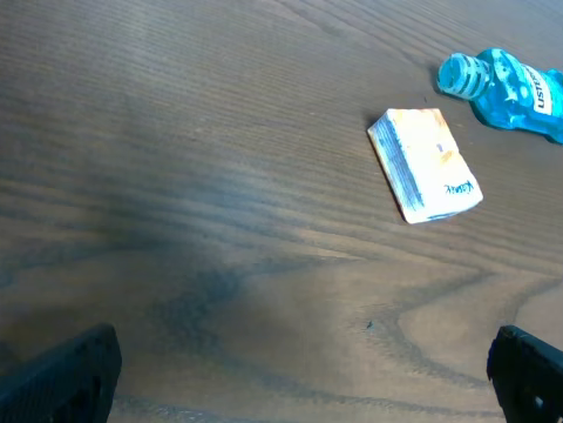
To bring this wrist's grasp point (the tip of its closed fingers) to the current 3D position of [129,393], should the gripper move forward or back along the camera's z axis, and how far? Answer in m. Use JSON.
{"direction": "forward", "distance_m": 0.054}

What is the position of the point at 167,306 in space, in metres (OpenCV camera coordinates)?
(-0.049, 0.041, 0.167)

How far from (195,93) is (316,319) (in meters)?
0.139

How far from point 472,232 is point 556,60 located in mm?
337

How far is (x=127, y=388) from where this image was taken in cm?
15.0

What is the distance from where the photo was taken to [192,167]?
0.198 m

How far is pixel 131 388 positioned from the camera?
0.150m

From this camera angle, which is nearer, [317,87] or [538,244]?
[317,87]

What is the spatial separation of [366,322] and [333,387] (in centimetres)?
3.8

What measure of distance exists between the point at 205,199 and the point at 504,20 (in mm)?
439

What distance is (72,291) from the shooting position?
0.510 feet

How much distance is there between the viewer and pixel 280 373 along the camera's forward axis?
0.174 meters

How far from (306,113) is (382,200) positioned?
0.243 ft

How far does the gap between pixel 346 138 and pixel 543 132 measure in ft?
0.738

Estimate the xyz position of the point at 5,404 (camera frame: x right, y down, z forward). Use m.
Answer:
(-0.046, 0.032, 0.065)

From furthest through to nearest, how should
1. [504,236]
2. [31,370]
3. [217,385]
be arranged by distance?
[504,236] → [217,385] → [31,370]

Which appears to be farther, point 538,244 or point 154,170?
point 538,244

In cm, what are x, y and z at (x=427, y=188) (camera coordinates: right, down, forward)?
(8.9, -1.4, 22.7)

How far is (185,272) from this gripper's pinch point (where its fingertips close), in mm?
94

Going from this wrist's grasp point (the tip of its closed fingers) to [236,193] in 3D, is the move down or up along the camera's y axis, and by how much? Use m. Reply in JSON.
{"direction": "up", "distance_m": 0.043}

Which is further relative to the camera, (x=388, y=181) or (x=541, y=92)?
(x=541, y=92)

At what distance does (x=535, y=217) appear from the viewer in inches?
11.89

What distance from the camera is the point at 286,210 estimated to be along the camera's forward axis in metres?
0.210

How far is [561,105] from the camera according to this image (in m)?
0.327

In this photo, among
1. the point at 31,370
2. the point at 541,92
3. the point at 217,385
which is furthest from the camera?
the point at 541,92

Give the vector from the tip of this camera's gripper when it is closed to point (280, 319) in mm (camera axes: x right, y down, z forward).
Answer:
(-4, 18, 90)

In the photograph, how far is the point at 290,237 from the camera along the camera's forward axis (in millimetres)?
204
